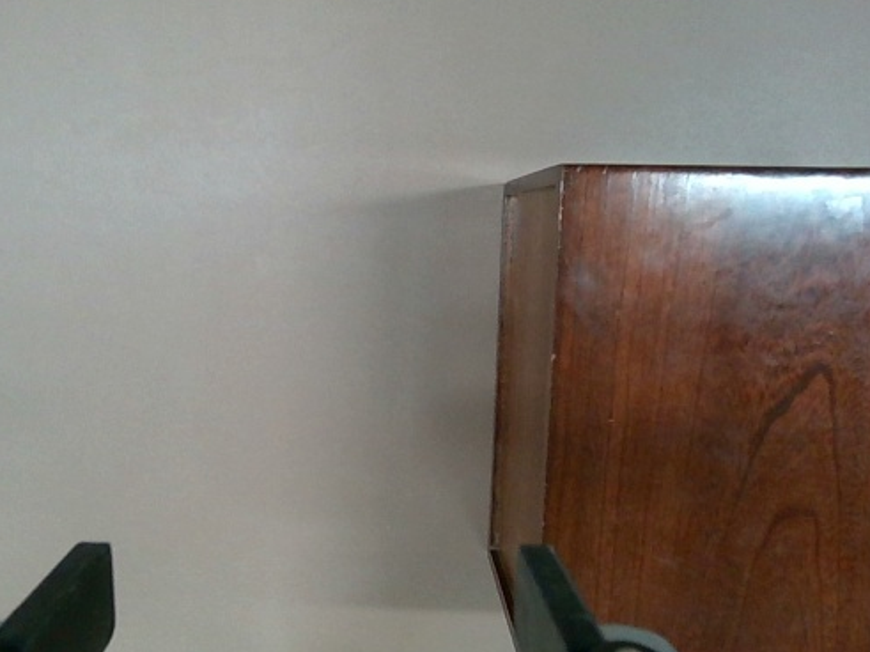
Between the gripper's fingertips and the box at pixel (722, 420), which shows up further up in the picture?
the box at pixel (722, 420)
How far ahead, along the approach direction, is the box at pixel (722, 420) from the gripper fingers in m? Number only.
0.243
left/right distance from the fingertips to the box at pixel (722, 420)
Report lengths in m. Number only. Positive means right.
0.228
